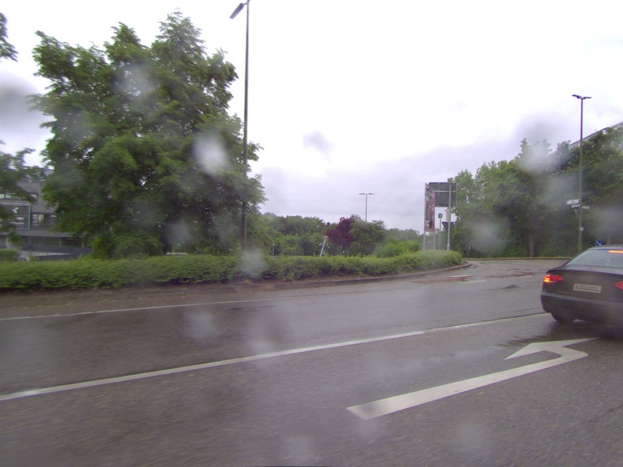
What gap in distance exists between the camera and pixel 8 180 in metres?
9.55

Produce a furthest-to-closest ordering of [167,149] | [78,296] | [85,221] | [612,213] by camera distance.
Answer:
[612,213]
[85,221]
[167,149]
[78,296]

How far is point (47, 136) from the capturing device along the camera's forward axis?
11.7 m

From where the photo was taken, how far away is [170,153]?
32.8ft

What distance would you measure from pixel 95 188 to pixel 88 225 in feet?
7.42

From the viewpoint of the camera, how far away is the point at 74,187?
10133mm

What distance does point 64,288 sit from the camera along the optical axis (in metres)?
7.50

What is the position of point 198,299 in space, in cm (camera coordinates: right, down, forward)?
(-274, 152, 912)

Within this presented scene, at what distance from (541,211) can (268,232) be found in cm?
3303

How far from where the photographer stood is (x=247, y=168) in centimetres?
1073

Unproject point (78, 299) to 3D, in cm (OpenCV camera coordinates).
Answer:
(-449, 122, 716)

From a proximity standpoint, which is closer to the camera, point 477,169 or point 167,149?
point 167,149

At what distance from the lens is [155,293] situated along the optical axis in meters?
8.14

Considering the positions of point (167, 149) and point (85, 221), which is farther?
point (85, 221)

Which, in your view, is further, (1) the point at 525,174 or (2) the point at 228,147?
(1) the point at 525,174

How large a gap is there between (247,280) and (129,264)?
287cm

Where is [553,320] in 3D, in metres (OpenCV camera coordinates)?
(3.72, 1.30, 6.07)

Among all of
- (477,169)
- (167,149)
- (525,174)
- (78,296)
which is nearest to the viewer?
(78,296)

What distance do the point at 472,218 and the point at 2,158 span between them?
47.6 metres

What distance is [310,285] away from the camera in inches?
417

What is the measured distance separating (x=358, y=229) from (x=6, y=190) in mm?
36966

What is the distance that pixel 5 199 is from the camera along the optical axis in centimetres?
1002

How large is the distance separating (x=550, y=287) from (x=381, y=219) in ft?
124
